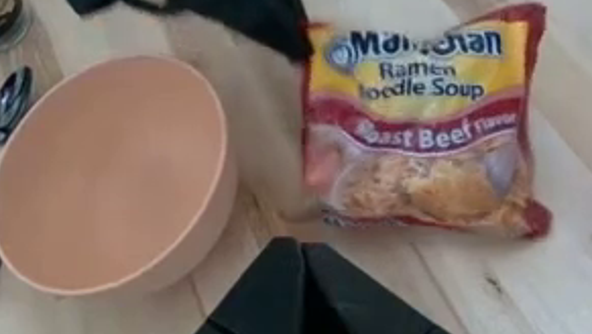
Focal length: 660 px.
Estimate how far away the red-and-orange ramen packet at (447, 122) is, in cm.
33.0
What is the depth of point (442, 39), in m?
0.340
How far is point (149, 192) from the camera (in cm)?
42.1
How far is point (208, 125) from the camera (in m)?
0.389
